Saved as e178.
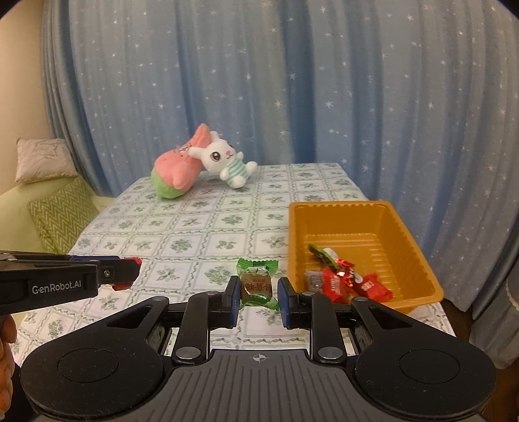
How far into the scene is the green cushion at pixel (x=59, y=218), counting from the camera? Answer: Around 0.973 metres
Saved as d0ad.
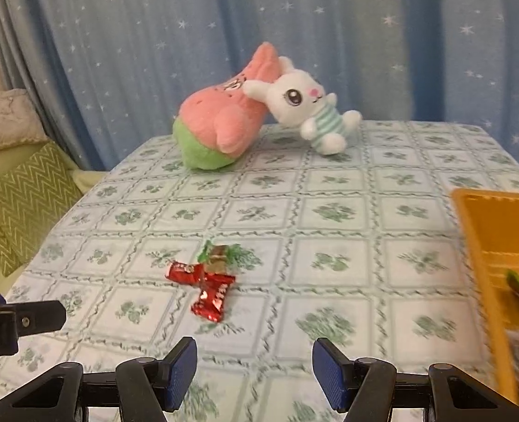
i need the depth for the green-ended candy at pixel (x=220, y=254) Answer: Around 0.371 metres
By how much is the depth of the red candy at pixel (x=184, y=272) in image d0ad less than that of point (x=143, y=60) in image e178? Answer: 0.454 metres
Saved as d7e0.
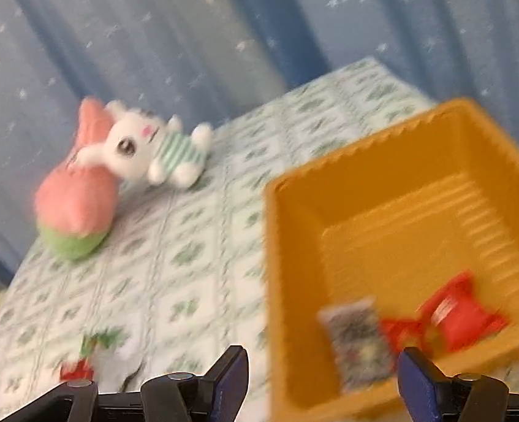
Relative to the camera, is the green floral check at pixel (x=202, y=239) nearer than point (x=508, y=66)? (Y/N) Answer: Y
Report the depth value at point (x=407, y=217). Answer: Around 0.400 metres
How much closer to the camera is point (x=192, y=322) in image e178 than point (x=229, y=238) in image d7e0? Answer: 0.443 metres
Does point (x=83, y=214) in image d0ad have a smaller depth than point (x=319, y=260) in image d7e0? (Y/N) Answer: N
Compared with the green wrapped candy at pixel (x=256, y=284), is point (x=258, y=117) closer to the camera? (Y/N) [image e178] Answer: N
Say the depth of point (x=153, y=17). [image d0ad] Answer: Around 0.849 metres
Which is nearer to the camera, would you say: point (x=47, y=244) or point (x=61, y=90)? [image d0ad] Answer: Point (x=47, y=244)
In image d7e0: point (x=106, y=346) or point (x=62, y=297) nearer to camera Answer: Point (x=106, y=346)
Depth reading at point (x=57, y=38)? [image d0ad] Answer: Around 1.041 metres
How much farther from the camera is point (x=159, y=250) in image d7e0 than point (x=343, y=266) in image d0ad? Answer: 0.238 metres
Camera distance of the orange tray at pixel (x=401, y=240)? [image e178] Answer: Around 0.361 metres
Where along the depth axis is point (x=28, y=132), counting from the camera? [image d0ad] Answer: Around 1.114 metres
